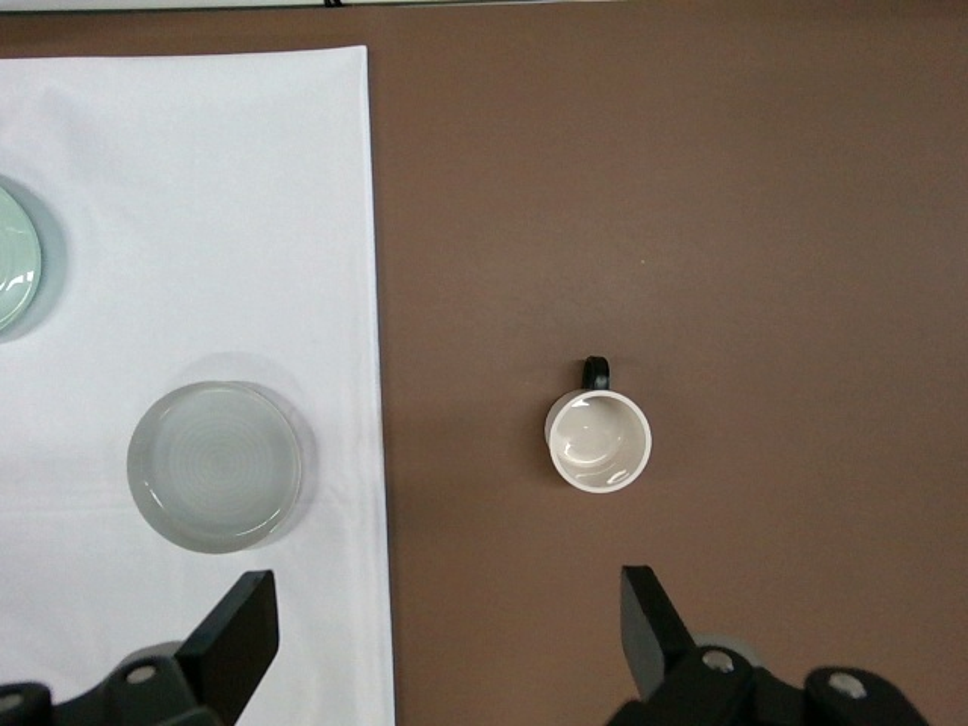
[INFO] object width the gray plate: 0.186 meters.
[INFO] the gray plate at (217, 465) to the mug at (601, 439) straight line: 0.412 meters.
